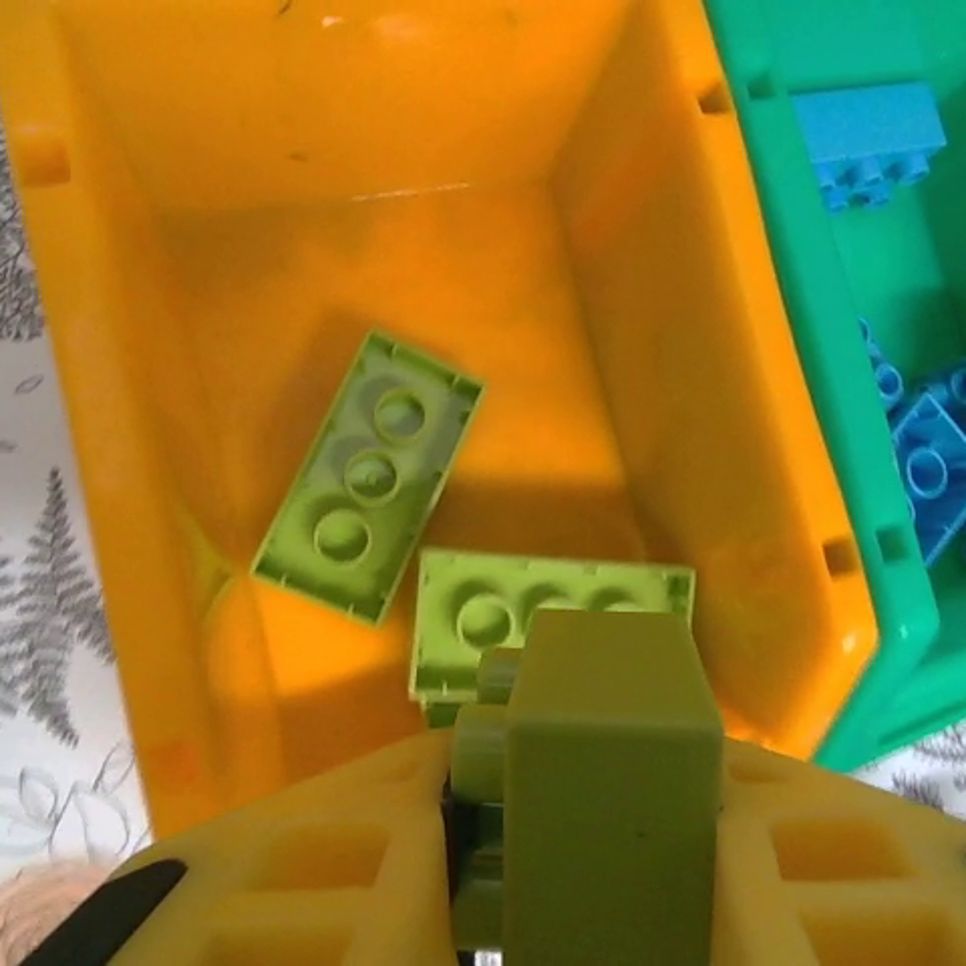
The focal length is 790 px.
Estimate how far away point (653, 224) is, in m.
0.168
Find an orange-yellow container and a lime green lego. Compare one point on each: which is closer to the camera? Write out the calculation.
Orange-yellow container: pixel (498, 182), depth ≈ 20.8 cm
Lime green lego: pixel (341, 542), depth ≈ 18.2 cm
Compare the depths: 18.2 < 20.8
Closer to the camera: lime green lego
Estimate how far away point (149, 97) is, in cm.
13.7
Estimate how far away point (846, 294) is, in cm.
14.5
